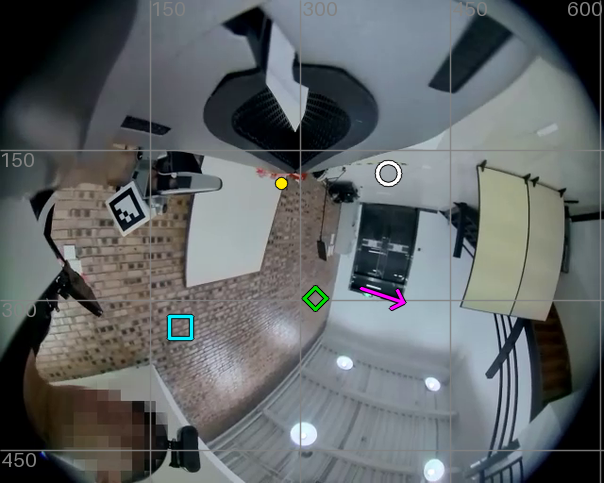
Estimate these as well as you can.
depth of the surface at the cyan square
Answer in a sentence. The camera is 3.3 ft from the surface at the cyan square.
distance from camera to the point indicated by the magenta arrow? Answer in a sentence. The depth is 13.3 ft.
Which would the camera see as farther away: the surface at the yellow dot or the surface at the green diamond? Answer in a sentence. That's the surface at the green diamond.
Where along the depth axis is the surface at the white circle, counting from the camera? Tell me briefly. Around 7.1 ft.
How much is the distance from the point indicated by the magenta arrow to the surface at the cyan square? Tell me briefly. roughly 18.9 ft
